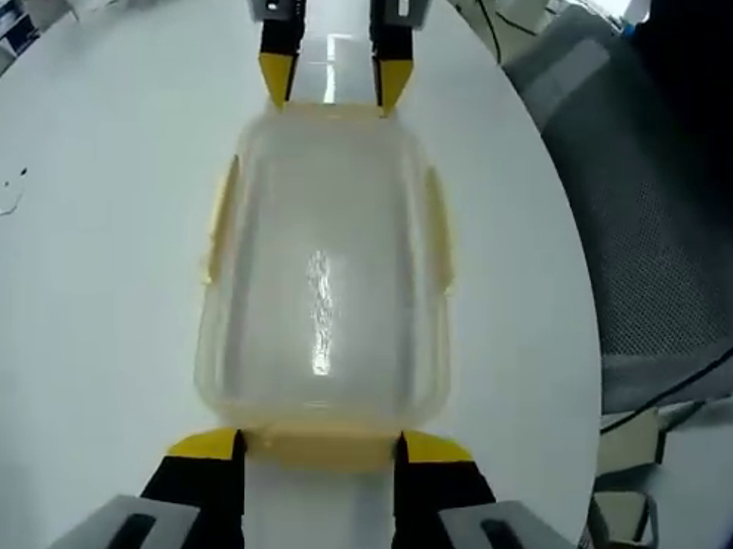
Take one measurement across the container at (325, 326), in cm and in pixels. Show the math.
Physical span ≈ 15.5 cm
Edges: (207, 278), (447, 293)
Span in the image = √((447 - 207)² + (293 - 278)²) = 240 px
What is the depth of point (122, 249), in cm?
19.6
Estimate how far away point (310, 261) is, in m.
0.177
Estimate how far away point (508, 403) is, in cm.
17.3
